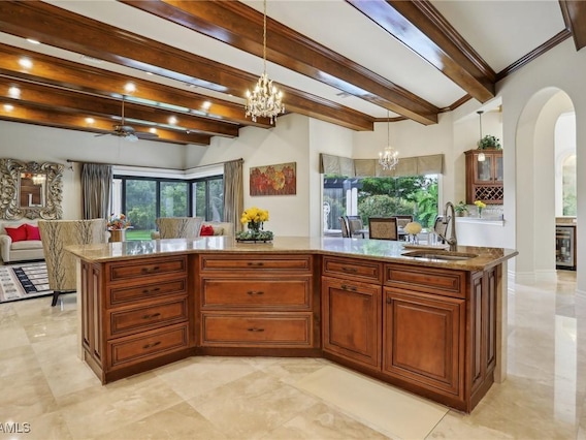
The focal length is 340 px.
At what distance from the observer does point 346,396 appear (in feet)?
7.32

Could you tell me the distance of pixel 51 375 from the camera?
252cm

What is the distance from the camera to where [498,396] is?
224 centimetres

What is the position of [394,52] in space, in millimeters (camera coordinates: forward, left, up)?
(4595, -1355, 2238)

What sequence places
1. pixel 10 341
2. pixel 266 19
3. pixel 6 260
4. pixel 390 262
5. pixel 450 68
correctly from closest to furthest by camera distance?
pixel 390 262
pixel 10 341
pixel 266 19
pixel 450 68
pixel 6 260

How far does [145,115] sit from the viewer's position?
7309 mm

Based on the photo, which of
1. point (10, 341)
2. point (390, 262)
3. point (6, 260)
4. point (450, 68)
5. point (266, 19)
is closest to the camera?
point (390, 262)

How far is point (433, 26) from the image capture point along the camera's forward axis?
3.79 metres

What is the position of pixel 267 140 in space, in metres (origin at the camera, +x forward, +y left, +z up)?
(7.93, 0.59, 1.83)

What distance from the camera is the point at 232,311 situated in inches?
110

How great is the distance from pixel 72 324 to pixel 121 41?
3.26 meters

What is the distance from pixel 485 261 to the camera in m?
2.05

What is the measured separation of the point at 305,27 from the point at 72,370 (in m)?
4.04

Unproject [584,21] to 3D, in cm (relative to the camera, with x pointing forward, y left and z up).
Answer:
(354, -297, 203)

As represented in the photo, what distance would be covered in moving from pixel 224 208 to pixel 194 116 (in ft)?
7.91

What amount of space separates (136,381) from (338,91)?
5.32m

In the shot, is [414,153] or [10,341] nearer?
[10,341]

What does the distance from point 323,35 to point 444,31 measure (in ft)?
4.57

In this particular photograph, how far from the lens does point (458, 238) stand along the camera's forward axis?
7.11m

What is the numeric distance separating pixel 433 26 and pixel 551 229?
13.3 feet

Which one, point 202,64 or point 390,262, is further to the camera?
point 202,64

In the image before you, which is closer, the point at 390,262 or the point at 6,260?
the point at 390,262

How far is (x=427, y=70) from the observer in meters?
5.25
